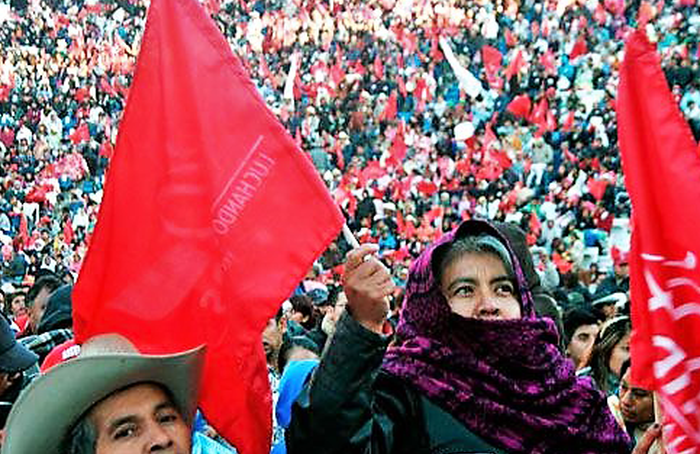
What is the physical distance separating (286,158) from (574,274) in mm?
7083

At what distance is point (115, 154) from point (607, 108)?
41.2 feet

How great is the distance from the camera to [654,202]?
1.55 meters

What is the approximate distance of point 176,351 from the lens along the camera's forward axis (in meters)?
2.41

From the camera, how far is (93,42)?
2366cm

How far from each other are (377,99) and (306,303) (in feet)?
39.8

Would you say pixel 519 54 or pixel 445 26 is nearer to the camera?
pixel 519 54

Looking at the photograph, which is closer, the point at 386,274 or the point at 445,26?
the point at 386,274

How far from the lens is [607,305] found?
612 centimetres

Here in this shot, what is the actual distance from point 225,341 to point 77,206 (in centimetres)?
1529

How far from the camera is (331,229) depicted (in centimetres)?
250

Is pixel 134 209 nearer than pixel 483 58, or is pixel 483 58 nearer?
pixel 134 209

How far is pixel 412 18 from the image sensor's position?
20712mm

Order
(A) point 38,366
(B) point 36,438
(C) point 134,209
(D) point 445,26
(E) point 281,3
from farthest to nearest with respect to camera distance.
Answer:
(E) point 281,3 > (D) point 445,26 > (A) point 38,366 > (C) point 134,209 > (B) point 36,438

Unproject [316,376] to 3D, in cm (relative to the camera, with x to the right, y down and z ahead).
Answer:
(-6, 25, 216)

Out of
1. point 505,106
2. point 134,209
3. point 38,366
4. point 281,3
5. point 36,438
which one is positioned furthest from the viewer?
point 281,3

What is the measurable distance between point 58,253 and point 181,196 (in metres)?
13.8

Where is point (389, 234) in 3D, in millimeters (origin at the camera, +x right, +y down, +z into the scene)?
(415, 77, 13408)

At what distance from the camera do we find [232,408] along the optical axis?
2.39 metres

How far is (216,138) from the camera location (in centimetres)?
257

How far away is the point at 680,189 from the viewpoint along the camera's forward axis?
152 cm

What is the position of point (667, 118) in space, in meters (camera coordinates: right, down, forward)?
(0.39, -0.13, 1.55)

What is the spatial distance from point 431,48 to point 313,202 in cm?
1704
